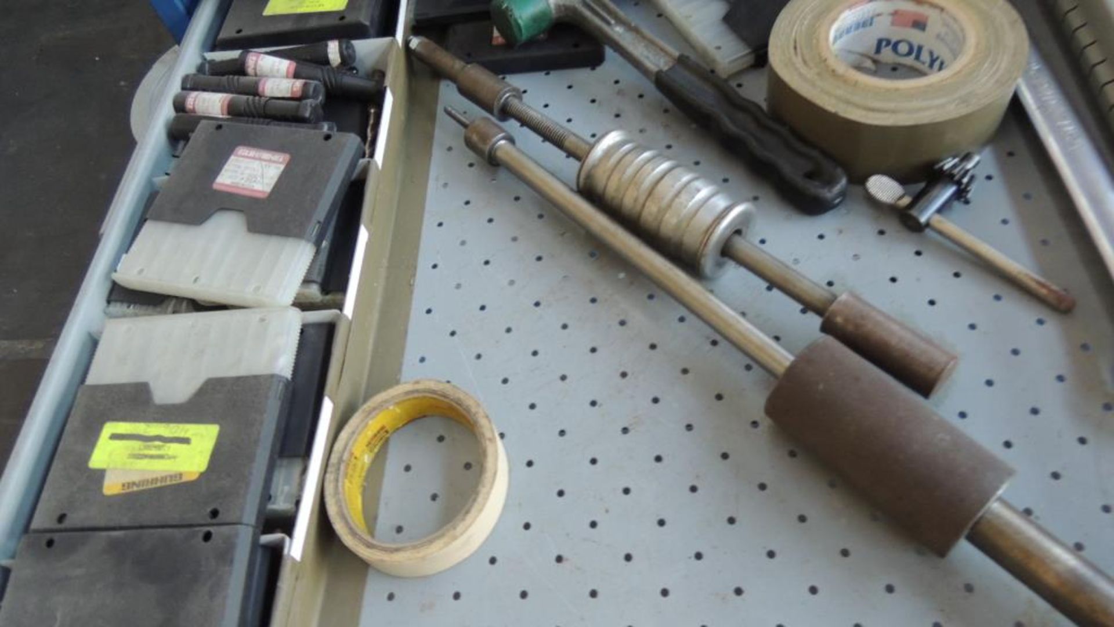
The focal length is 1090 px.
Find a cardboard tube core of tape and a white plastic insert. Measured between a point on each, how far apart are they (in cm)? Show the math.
Cardboard tube core of tape: pixel (369, 445), depth ≈ 55.3 cm
White plastic insert: pixel (196, 349), depth ≈ 55.4 cm
Gap across the image ≈ 10.0 cm
Depth gap = 55.4 - 55.3 = 0.1 cm
Straight-line distance = sqrt(gap across the image^2 + depth gap^2) = sqrt(10.0^2 + 0.1^2) = 10.0 cm
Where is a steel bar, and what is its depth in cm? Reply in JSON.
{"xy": [629, 250], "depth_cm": 57.7}
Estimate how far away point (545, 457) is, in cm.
54.6
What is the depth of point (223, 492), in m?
0.505
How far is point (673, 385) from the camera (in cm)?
55.8
